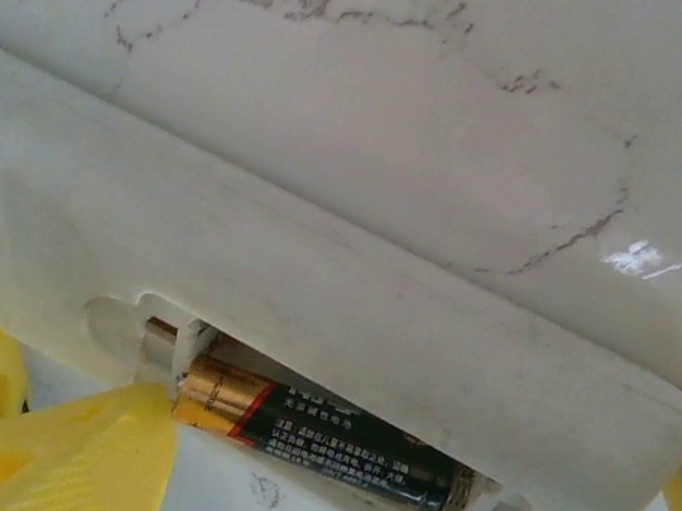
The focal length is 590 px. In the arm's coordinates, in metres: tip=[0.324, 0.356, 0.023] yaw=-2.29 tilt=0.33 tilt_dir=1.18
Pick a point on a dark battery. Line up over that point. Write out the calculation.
Dark battery: pixel (336, 433)
Where the gripper would land: (414, 418)
Error right in the picture: about -0.009 m
Error up in the picture: about 0.004 m
Picture right, in the arm's axes = (cos(yaw), sin(yaw)) = (cos(-2.29), sin(-2.29)) = (-0.659, -0.752)
Picture up, in the arm's axes = (-sin(yaw), cos(yaw)) = (0.752, -0.659)
Move = error right * picture right + error up * picture up = -0.009 * (-0.659, -0.752) + 0.004 * (0.752, -0.659) = (0.009, 0.004) m
New position = tip + move = (0.324, 0.356) + (0.009, 0.004) = (0.333, 0.360) m
Length of the move = sqrt(0.009^2 + 0.004^2) = 0.010 m
Lined up already (within 0.02 m)? 0.010 < 0.02, so yes
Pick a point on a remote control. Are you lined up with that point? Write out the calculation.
Remote control: pixel (381, 276)
Where the gripper would land: (414, 418)
Error right in the picture: about -0.005 m
Error up in the picture: about 0.029 m
Picture right, in the arm's axes = (cos(yaw), sin(yaw)) = (cos(-2.29), sin(-2.29)) = (-0.659, -0.752)
Picture up, in the arm's axes = (-sin(yaw), cos(yaw)) = (0.752, -0.659)
Move = error right * picture right + error up * picture up = -0.005 * (-0.659, -0.752) + 0.029 * (0.752, -0.659) = (0.025, -0.015) m
New position = tip + move = (0.324, 0.356) + (0.025, -0.015) = (0.349, 0.341) m
Length of the move = sqrt(0.025^2 + (-0.015)^2) = 0.029 m
Lined up (within 0.02 m)? 0.029 >= 0.02, so no
